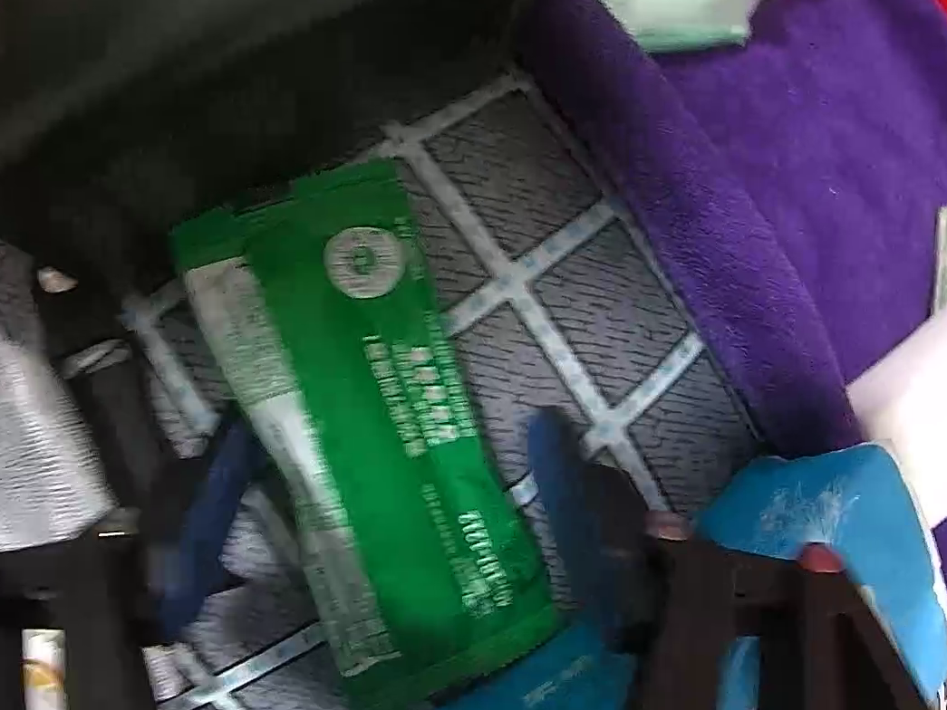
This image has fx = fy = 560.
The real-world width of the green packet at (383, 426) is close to 4 cm.
